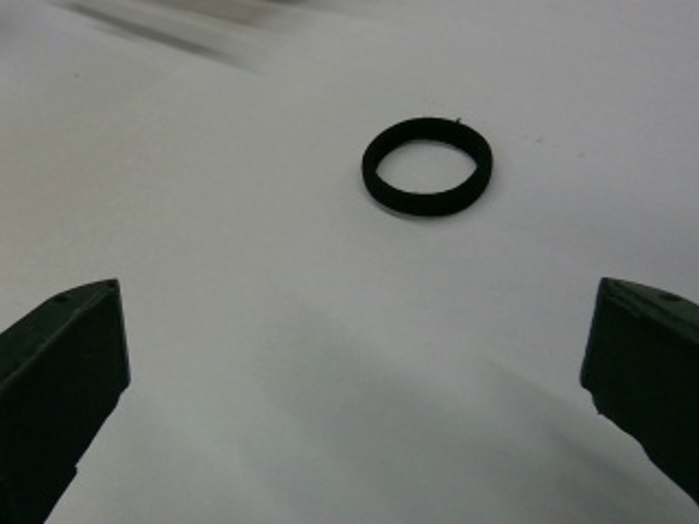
Looking from the camera, how much further away is the point at [505, 158] than the point at [429, 378]? Reply in plain English.
The gap is 4.6 cm.

How far does the point at [566, 73] sit from the point at [566, 105]? Reply in plain English.
~2.2 cm

Distance, the point at [547, 182] to the point at [429, 378]? Reply in plain English.
approx 8.1 cm

Which lies at the greater depth: the point at [442, 442] or the point at [566, 105]? Reply in plain English.
Farther: the point at [566, 105]

More than 20 cm between the camera and the point at [453, 477]? (yes/no)
no

Estimate depth: the point at [566, 73]. Reply in plain English.
Close to 19.8 cm.

Depth estimate for the point at [547, 182], please. Reply in plain English.
16.4 cm from the camera.

So how far is the point at [505, 158] from the point at [442, 442]? Reply in plain English.
They're about 10.4 cm apart.

